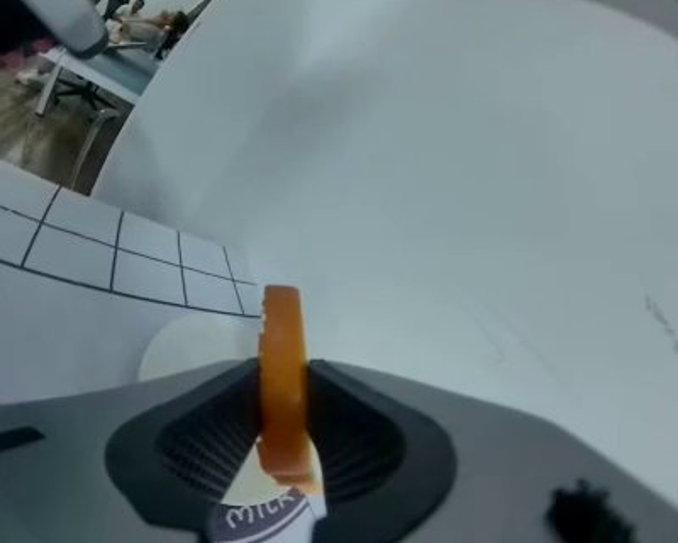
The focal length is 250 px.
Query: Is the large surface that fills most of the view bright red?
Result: No, it's whitish.
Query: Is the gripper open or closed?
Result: The gripper is closed around an orange object.
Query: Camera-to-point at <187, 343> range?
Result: ~0.185m
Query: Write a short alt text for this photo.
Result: A wrist-camera view of an orange object between two black gripper fingers above a white table with a black grid.
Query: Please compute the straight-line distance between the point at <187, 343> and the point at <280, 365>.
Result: ~0.122m
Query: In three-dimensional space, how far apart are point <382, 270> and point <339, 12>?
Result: ~0.486m
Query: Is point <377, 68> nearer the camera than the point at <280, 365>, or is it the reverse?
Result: the point at <280, 365>
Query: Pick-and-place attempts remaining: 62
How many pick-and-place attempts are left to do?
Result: 62 attempts
